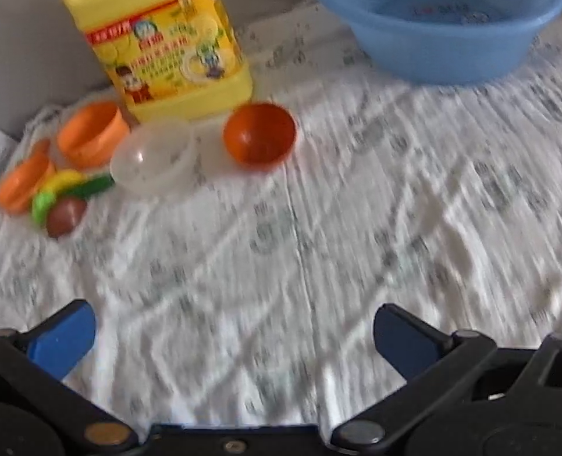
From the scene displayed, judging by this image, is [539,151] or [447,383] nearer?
[447,383]

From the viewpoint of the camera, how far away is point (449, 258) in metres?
0.295

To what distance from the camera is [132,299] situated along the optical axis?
0.351 meters

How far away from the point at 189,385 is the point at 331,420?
0.105 m

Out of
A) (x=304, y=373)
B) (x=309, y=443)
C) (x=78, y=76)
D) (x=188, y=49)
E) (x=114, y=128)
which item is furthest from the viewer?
(x=78, y=76)

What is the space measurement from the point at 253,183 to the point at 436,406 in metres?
0.336

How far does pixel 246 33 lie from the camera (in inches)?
20.08

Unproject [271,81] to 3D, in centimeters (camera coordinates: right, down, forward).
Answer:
(-0.9, -16.6, 47.2)

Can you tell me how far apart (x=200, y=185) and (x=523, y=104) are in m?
0.324

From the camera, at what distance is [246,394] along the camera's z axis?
0.907 ft

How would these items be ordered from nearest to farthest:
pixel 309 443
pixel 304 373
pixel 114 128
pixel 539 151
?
pixel 309 443 < pixel 304 373 < pixel 539 151 < pixel 114 128

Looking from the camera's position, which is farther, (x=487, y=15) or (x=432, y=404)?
(x=487, y=15)

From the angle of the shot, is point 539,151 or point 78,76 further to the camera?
point 78,76

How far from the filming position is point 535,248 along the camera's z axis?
27.5 centimetres

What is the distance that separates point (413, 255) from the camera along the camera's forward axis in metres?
0.306

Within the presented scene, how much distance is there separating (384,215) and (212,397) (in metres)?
0.188

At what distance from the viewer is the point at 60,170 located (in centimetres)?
50.3

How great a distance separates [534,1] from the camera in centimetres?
35.6

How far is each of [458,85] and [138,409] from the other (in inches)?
15.82

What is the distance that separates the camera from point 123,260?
379 mm

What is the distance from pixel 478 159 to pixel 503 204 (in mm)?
50

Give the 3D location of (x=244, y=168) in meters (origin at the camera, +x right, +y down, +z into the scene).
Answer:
(-0.034, -0.056, 0.402)

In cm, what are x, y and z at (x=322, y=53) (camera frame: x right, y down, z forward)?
(5.0, -19.7, 46.2)
